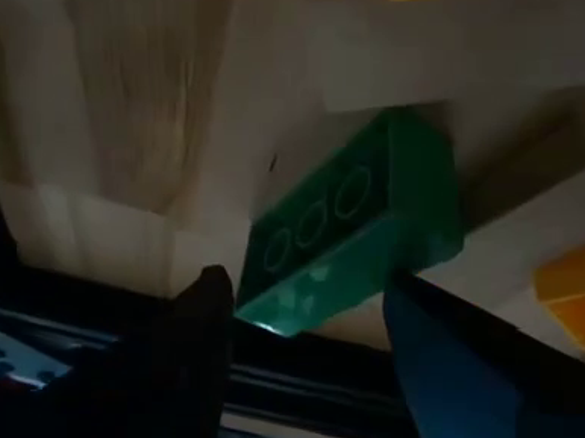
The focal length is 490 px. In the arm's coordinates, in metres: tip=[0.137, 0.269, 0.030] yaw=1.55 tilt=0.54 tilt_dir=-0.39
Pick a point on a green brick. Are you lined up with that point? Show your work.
Green brick: at (366, 223)
Where the gripper would land: (327, 260)
Offset right in the picture ≈ 0.007 m
Offset up in the picture ≈ 0.013 m
Picture right, in the arm's axes = (cos(yaw), sin(yaw)) = (cos(1.55), sin(1.55)) = (0.021, 1.000)
Picture up, in the arm's axes = (-sin(yaw), cos(yaw)) = (-1.000, 0.021)
Move = offset right · picture right + offset up · picture up = 0.007 · (0.021, 1.000) + 0.013 · (-1.000, 0.021) = (-0.013, 0.007) m
Target = tip + move = (0.137, 0.269) + (-0.013, 0.007) = (0.124, 0.276) m
Distance to move = √((-0.013)² + 0.007²) = 0.015 m
Lined up (within 0.02 m)? 0.015 < 0.02, so yes
